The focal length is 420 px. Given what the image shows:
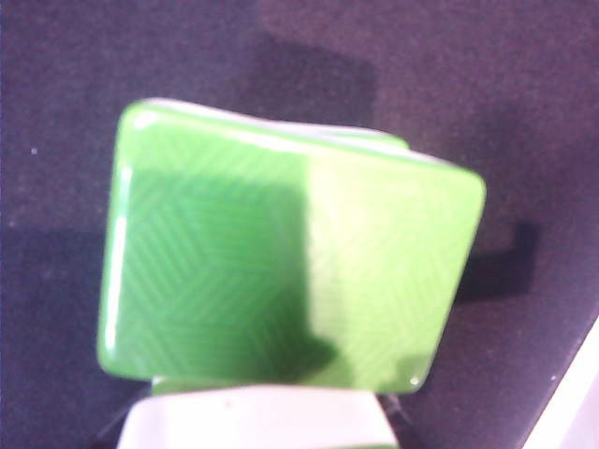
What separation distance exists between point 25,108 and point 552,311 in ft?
0.427

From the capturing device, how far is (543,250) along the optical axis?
0.108m

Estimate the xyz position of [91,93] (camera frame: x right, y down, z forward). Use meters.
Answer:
(-0.040, -0.024, 0.079)

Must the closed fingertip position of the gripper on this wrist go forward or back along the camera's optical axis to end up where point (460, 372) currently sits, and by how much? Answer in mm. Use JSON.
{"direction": "forward", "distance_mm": 21}

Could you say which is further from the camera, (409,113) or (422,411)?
(422,411)

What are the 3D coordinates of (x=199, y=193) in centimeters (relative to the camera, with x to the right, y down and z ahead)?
(-1.3, -0.4, 5.1)

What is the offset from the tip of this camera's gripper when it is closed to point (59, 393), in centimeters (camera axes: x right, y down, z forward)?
(-4.6, -0.1, 0.0)

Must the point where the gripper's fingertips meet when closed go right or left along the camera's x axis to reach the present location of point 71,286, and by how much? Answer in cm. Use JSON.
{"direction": "left", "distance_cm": 4.0}

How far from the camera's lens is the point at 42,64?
0.249 feet

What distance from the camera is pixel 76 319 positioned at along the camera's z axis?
9.1 centimetres

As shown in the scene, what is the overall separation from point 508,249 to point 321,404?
67 millimetres

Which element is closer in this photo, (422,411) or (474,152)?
(474,152)

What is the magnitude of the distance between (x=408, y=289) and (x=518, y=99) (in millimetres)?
62

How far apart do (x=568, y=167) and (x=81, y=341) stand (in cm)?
11.8

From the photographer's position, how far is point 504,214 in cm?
10.3

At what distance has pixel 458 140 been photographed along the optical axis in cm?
9.5

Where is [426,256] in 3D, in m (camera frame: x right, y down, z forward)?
(0.015, 0.004, 0.055)

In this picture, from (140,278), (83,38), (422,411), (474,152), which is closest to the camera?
(140,278)

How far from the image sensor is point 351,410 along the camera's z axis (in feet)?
0.207

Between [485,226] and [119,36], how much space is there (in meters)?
0.088

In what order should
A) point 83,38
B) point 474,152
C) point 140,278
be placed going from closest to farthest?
point 140,278 → point 83,38 → point 474,152

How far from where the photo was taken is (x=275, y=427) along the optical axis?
0.202 ft

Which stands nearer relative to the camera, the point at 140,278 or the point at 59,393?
the point at 140,278

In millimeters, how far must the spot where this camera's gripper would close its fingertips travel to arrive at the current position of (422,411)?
48

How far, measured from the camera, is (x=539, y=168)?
0.101 m

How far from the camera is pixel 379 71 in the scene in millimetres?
88

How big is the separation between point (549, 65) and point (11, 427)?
14.5 centimetres
